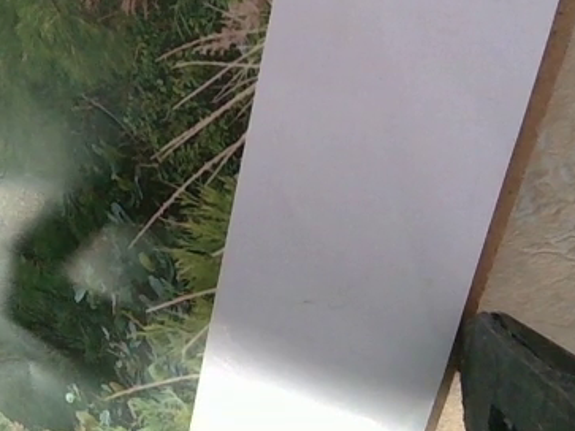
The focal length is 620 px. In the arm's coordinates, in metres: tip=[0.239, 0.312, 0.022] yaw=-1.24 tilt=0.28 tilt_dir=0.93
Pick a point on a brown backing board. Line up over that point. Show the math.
Brown backing board: at (572, 3)
Where the gripper would land: (222, 320)
Error right in the picture ≈ 0.049 m
Error up in the picture ≈ 0.052 m
Picture right, in the arm's axes = (cos(yaw), sin(yaw)) = (cos(-1.24), sin(-1.24)) = (0.325, -0.946)
Picture up, in the arm's axes = (-sin(yaw), cos(yaw)) = (0.946, 0.325)
Move = error right × picture right + error up × picture up = 0.049 × (0.325, -0.946) + 0.052 × (0.946, 0.325) = (0.065, -0.029) m
Target = tip + move = (0.239, 0.312) + (0.065, -0.029) = (0.304, 0.283) m
Length of the move = √(0.065² + (-0.029)²) = 0.071 m
Lined up already (within 0.02 m)? 0.071 ≥ 0.02, so no
